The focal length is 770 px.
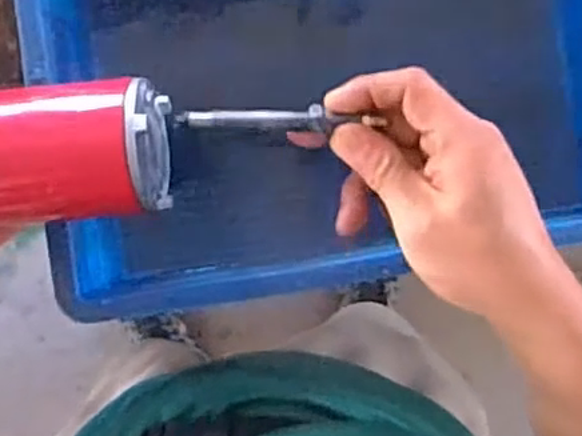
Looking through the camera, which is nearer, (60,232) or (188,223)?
(60,232)

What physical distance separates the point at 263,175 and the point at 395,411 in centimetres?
21.2

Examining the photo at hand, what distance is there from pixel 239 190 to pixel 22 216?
0.624 ft

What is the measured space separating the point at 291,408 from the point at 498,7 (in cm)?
36.5

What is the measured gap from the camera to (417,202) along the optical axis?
14.87 inches

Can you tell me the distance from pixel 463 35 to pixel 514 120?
0.086 meters

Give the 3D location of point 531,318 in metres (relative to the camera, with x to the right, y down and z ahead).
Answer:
(0.118, 0.049, 0.373)

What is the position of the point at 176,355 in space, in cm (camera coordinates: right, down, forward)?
(-12.7, 15.4, 88.5)

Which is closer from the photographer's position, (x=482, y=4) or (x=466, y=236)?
(x=466, y=236)

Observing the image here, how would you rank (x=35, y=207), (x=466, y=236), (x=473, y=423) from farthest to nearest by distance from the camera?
(x=473, y=423) > (x=35, y=207) > (x=466, y=236)

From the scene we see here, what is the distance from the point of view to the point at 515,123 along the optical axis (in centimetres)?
64.9

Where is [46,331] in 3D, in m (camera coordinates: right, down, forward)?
(-0.409, 0.188, 1.327)

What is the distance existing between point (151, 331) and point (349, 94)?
99.9 cm

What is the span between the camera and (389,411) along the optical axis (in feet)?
1.646

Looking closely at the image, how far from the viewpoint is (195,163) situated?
60.9 centimetres

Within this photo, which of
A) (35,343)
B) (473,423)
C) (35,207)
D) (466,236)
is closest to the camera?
(466,236)

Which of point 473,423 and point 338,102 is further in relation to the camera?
point 473,423

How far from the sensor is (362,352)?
0.624 metres

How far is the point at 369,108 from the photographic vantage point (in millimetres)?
394

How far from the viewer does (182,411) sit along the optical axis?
463mm

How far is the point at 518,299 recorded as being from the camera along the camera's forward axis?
1.220ft

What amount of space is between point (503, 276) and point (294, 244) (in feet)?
0.870

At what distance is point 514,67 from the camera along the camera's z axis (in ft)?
2.064
